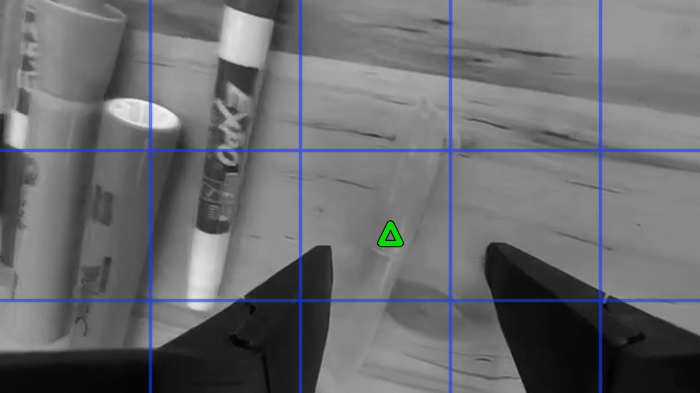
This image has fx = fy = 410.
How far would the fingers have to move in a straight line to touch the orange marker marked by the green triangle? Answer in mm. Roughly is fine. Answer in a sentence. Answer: That's about 11 mm.
